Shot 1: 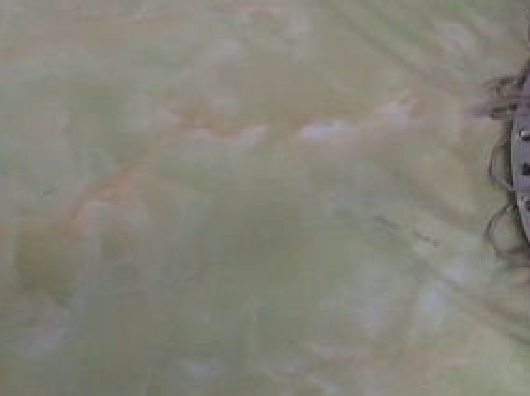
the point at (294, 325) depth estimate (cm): 19
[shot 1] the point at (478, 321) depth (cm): 20
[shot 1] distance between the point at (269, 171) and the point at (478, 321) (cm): 7
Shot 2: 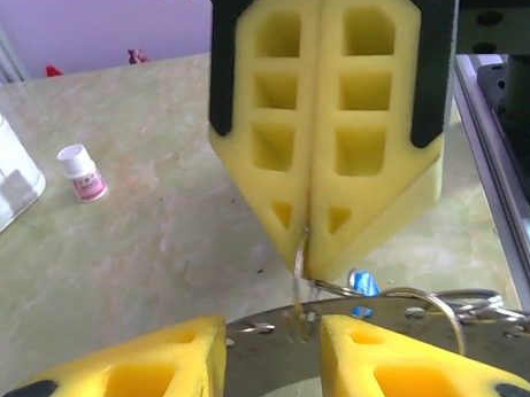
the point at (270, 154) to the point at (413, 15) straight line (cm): 4
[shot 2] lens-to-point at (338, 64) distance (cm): 9
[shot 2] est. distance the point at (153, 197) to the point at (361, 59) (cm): 35
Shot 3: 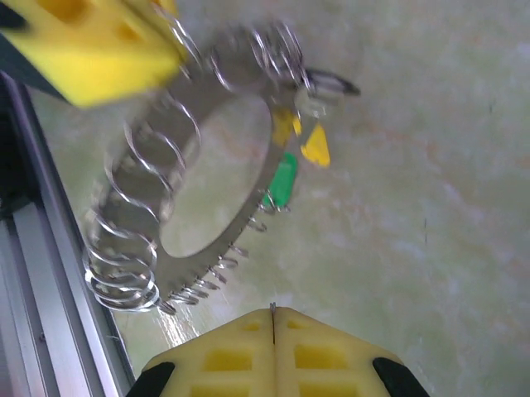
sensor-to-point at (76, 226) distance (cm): 28
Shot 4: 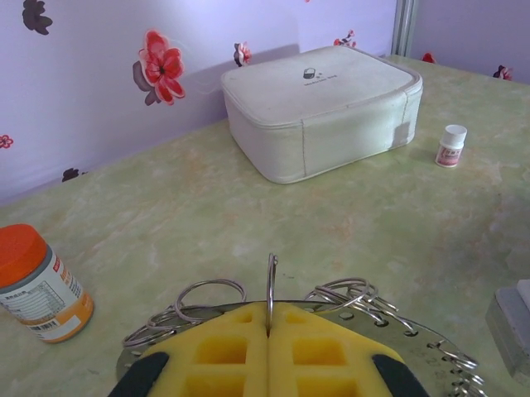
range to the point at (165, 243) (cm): 39
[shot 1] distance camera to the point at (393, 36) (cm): 23
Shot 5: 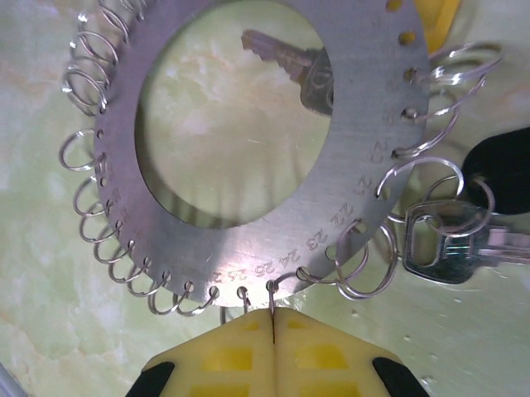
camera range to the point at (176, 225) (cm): 13
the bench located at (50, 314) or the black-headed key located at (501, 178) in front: black-headed key
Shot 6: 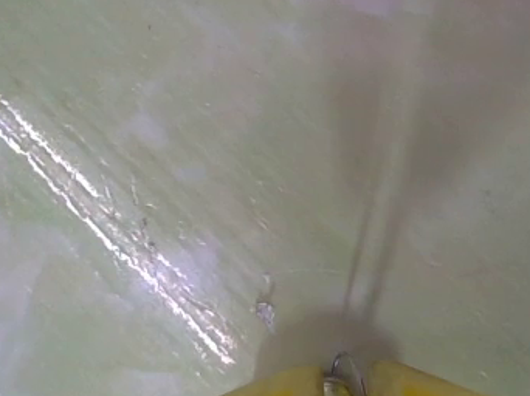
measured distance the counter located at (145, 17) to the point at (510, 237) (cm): 7
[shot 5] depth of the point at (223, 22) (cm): 13
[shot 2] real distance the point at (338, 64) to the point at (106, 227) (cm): 35
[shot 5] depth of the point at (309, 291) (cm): 11
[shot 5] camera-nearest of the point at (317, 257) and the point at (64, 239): point at (317, 257)
